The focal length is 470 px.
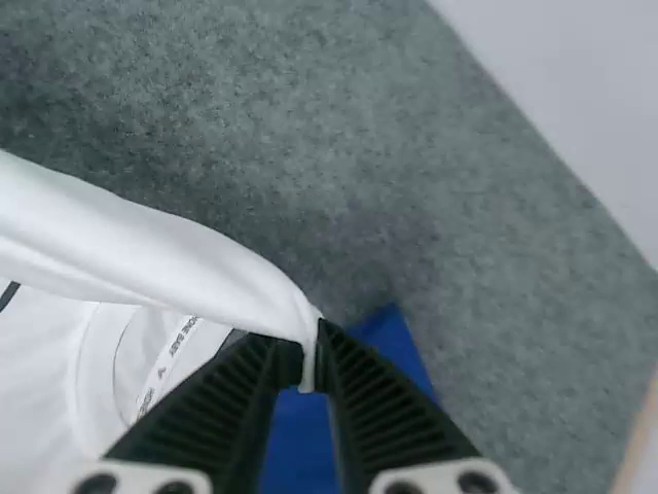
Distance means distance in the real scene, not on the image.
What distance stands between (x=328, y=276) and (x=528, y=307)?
7.76 inches

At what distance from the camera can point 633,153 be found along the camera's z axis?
0.378 meters

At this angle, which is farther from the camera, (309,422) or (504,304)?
(504,304)

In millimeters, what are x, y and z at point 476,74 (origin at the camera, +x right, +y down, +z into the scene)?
(125, -140, 389)

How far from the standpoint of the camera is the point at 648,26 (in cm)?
29.6

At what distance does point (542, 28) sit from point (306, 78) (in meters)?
0.173

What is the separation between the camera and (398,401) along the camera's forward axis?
0.095 m

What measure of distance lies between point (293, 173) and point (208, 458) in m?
0.248

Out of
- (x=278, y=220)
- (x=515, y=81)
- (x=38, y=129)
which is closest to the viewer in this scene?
(x=38, y=129)

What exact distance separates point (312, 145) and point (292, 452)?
19.6cm

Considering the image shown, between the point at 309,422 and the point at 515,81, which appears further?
the point at 515,81

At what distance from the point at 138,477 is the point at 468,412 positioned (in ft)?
1.140

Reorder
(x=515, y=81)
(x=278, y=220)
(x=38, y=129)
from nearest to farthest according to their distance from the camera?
(x=38, y=129) → (x=278, y=220) → (x=515, y=81)

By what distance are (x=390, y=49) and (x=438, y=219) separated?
13.4 cm

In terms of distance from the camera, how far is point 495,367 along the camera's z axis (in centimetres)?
38.7

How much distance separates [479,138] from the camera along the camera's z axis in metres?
0.389

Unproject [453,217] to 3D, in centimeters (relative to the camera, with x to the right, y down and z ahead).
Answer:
(10.3, -2.0, 37.4)

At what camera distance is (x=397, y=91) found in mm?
354

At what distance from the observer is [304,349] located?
0.411ft

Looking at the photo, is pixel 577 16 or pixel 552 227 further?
pixel 552 227

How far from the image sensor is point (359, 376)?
4.13 inches

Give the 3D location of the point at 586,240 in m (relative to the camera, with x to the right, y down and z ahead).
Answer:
(0.248, -0.003, 0.446)

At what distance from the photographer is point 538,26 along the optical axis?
1.102 ft
